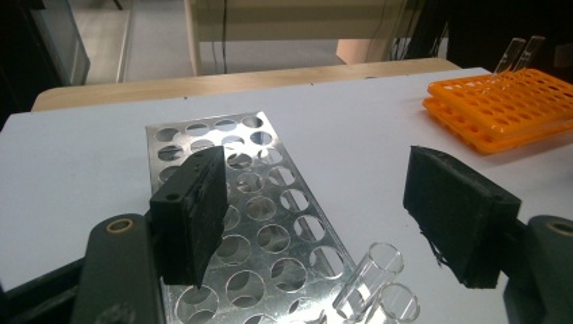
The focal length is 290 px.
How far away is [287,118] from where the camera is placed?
15.69 inches

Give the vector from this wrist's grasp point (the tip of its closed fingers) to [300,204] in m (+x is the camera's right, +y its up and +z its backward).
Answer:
(0.000, -0.026, -0.080)

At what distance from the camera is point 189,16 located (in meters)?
1.436

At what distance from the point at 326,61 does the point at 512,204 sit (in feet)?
7.703

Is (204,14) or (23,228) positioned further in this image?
(204,14)

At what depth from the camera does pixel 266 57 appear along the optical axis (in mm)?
2237

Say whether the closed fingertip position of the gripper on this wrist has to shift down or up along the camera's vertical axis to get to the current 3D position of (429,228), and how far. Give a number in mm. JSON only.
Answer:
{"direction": "down", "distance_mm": 19}

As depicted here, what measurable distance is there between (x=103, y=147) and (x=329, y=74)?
0.402 m

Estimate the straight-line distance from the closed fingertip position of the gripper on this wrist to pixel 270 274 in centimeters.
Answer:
7.2

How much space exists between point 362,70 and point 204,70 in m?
1.260

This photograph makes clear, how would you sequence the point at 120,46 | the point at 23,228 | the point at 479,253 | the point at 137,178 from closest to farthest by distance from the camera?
the point at 479,253 → the point at 23,228 → the point at 137,178 → the point at 120,46

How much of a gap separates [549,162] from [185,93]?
517 mm

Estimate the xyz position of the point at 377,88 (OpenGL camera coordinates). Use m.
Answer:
(0.154, 0.124, -0.492)

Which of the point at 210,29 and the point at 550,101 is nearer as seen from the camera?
the point at 550,101

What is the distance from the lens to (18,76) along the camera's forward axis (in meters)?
1.096

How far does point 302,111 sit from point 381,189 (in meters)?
0.165

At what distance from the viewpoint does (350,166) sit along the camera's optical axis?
33.6 cm

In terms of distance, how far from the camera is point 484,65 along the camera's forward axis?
4.005ft

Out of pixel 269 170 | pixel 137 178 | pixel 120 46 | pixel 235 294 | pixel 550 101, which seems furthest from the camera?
pixel 120 46

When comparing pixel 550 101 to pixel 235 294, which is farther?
pixel 550 101

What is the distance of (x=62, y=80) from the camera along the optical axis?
1.239 metres

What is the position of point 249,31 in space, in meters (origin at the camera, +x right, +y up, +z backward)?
(-0.184, 0.651, -1.458)

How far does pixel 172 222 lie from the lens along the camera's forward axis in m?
0.069

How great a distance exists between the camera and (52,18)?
1284mm

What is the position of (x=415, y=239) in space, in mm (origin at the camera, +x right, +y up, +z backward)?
(119, -71, -269)

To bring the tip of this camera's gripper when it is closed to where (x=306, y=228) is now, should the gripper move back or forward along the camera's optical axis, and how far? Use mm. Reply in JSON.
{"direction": "forward", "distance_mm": 66}

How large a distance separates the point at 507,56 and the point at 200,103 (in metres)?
0.423
